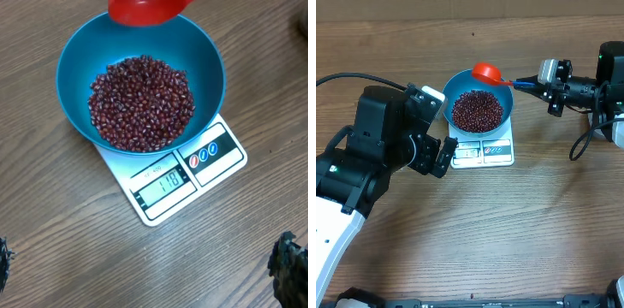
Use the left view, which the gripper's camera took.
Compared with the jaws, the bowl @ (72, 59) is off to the left.
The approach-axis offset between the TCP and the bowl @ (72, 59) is 23.8 centimeters.
